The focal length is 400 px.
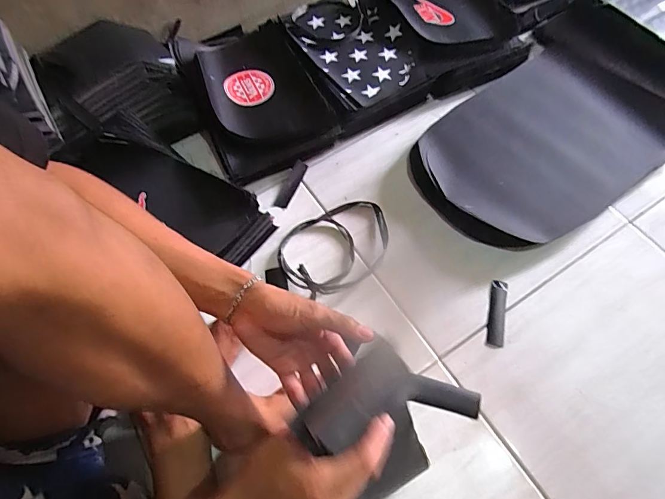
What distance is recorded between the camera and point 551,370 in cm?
54.8

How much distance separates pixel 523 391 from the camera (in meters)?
0.538

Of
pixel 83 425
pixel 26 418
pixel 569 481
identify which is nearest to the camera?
pixel 26 418

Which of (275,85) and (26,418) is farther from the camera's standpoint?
(275,85)

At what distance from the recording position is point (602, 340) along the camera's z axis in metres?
0.561

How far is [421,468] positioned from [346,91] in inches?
24.22

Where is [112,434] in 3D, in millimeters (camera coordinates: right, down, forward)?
(-294, 248, 530)

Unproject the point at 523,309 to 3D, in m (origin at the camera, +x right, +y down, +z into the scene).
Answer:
(0.284, 0.089, 0.588)

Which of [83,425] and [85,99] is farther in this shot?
[85,99]

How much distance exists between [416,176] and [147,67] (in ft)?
1.609

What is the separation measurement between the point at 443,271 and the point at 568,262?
0.632ft

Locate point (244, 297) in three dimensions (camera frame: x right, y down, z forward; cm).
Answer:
(-8.2, 4.5, 36.7)

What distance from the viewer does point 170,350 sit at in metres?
0.265

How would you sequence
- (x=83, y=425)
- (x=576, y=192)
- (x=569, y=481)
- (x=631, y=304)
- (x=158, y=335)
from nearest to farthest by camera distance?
(x=158, y=335), (x=83, y=425), (x=569, y=481), (x=631, y=304), (x=576, y=192)

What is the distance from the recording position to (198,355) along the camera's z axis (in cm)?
29.9

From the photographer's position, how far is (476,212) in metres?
0.640

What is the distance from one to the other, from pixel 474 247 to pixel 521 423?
259 mm

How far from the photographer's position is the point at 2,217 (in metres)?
0.155

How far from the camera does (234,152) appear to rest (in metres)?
0.691

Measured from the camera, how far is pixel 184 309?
27.3 centimetres

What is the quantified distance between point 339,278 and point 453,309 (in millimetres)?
178

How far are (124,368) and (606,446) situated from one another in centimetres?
56.4

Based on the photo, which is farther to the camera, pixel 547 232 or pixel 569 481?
pixel 547 232
